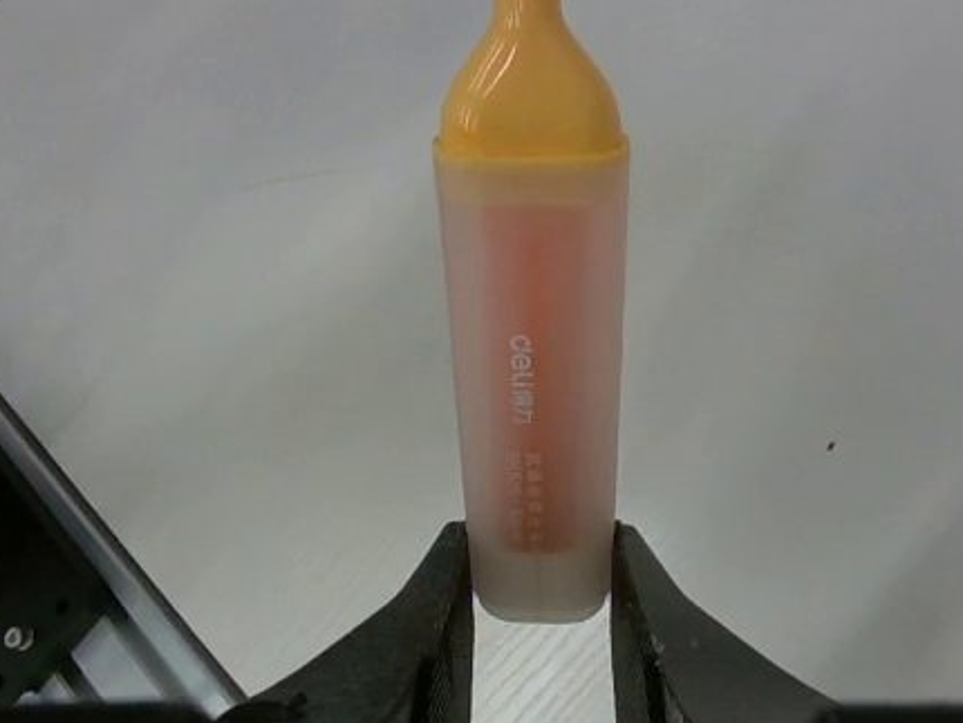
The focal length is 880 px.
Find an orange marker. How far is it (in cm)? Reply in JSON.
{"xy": [529, 148], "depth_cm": 10.3}
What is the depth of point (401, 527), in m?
0.33
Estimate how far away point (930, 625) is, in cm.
26.9
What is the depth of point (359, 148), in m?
0.39
